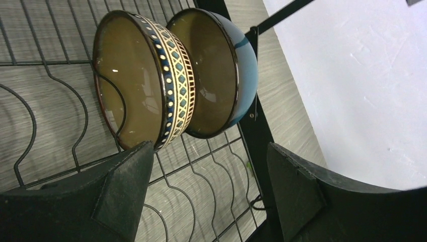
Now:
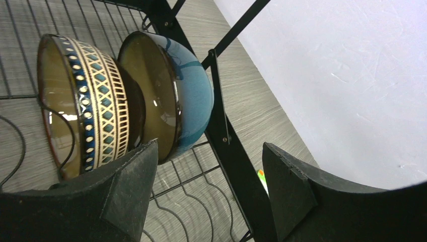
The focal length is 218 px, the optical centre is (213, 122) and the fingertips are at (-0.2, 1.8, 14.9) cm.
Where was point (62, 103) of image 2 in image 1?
[115, 72]
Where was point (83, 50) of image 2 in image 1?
[157, 28]
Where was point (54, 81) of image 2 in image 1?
[110, 51]
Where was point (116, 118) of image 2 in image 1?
[188, 94]
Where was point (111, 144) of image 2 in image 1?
[182, 118]
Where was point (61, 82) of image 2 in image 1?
[119, 53]
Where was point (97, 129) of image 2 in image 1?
[176, 104]
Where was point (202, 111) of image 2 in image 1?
[251, 93]
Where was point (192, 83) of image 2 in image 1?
[247, 66]
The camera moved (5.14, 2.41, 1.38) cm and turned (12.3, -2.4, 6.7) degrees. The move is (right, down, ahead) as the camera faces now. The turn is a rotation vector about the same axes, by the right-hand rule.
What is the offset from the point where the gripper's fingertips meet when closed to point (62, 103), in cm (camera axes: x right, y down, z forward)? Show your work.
In image 1: (115, 72)
Lens distortion: small
With the camera's turn undone = (115, 72) rotated by (-12.3, 2.4, -6.7) degrees = (125, 131)
Disparity in x = 125 - 62 = 63 px
Pixels from centre = 125 - 213 = -88 px
Depth = (focal length * move right - pixels from centre * move ahead) / disparity = (218 * 5.14 - (-88) * 1.38) / 63 = (1120.52 - (-121.44)) / 63 = 1241.96 / 63 = 19.7 cm
Right of the camera ≈ -13.8 cm
Down from the camera ≈ -1.8 cm
From the fingertips = (right, down, depth) - fingertips = (-13.8, -1.8, 19.7) - (-0.2, 1.8, 14.9) = (-13.6, -3.6, 4.8) cm
Would closing now pinch that exact spot? no
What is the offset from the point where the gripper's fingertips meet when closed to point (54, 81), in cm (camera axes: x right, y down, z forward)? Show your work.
In image 1: (110, 51)
Lens distortion: small
With the camera's turn undone = (110, 51) rotated by (-12.3, 2.4, -6.7) degrees = (120, 112)
Disparity in x = 120 - 54 = 66 px
Pixels from centre = 120 - 213 = -93 px
Depth = (focal length * move right - pixels from centre * move ahead) / disparity = (218 * 5.14 - (-93) * 1.38) / 66 = (1120.52 - (-128.34)) / 66 = 1248.86 / 66 = 18.9 cm
Right of the camera = (x - centre x) * depth / focal length = (54 - 213) * 18.9 / 218 = -13.8 cm
Down from the camera = (y - centre y) * depth / focal length = (81 - 122) * 18.9 / 218 = -3.6 cm
From the fingertips = (right, down, depth) - fingertips = (-13.8, -3.6, 18.9) - (-0.2, 1.8, 14.9) = (-13.6, -5.4, 4.0) cm
Would closing now pinch that exact spot? no
